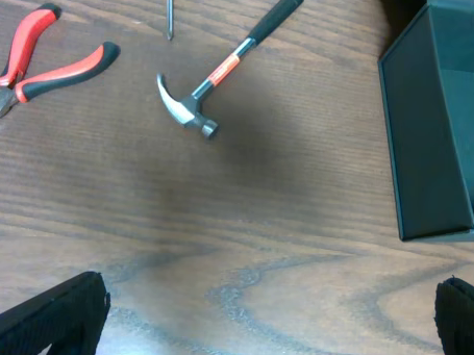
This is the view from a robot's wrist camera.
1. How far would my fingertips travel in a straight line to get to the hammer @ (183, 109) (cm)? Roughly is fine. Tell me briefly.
About 21 cm straight-line.
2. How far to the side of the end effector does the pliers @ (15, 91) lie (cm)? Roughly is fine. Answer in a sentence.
My estimate is 19 cm to the left.
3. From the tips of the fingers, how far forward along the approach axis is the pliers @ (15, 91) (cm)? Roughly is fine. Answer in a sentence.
It's 18 cm.
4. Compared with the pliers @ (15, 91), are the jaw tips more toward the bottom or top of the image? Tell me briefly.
The jaw tips are nearer the bottom of the image than the pliers @ (15, 91).
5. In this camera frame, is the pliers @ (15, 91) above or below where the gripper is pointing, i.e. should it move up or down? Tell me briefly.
Up, toward the pliers @ (15, 91).
